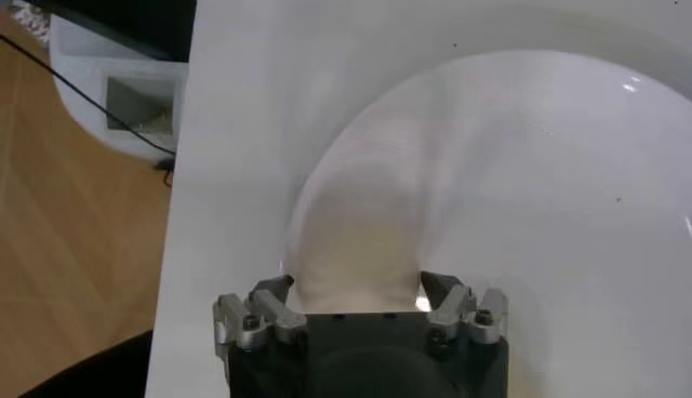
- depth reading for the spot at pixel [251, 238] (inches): 10
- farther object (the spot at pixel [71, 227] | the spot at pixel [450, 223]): spot at pixel [71, 227]
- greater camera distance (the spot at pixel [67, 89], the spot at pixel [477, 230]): spot at pixel [67, 89]
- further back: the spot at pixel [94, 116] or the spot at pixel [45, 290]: spot at pixel [45, 290]
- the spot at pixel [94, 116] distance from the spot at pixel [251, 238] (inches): 32
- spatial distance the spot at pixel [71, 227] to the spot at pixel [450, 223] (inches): 50
